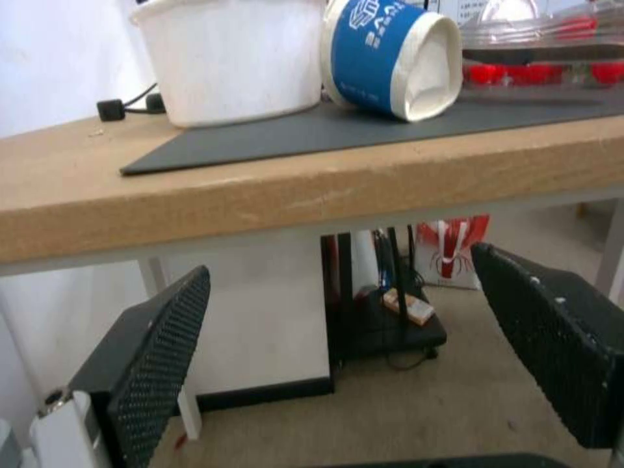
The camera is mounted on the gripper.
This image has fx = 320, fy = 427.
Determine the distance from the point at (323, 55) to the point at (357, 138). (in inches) Roughly 4.6 inches.
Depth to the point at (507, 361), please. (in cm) Somewhere near 106.8 centimetres.
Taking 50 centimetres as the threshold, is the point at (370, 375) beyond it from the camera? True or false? true
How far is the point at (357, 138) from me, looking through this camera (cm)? Around 20.4 centimetres.
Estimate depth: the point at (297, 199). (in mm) Around 162 millimetres.
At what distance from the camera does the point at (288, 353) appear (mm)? 987 millimetres.
